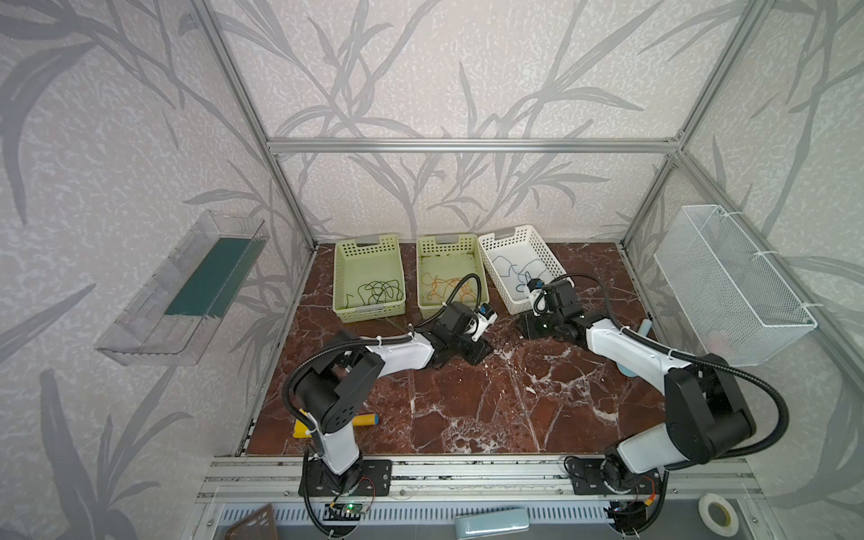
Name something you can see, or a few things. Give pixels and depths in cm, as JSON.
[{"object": "white tape roll", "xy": [708, 499], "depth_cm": 71.8}, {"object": "white wire mesh basket", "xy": [745, 312], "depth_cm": 62.7}]
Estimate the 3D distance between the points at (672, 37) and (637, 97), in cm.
14.0
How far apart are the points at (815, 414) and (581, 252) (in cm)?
70.9
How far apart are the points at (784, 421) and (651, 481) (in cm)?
42.3
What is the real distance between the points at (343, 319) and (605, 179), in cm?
94.8
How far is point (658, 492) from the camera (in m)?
0.731
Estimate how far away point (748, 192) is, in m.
0.774
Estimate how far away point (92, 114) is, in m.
0.524
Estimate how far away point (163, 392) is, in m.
0.655
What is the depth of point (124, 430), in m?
0.576
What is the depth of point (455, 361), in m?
0.939
